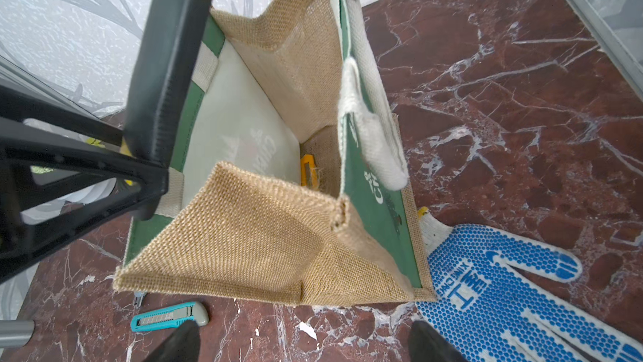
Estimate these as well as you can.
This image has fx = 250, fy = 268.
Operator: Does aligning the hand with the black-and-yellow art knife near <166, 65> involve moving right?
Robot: no
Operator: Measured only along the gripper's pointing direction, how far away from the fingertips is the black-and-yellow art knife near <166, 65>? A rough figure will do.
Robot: 68 mm
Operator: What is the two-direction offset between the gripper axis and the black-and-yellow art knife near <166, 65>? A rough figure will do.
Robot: left 66 mm; up 85 mm
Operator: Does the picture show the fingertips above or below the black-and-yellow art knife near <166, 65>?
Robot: below
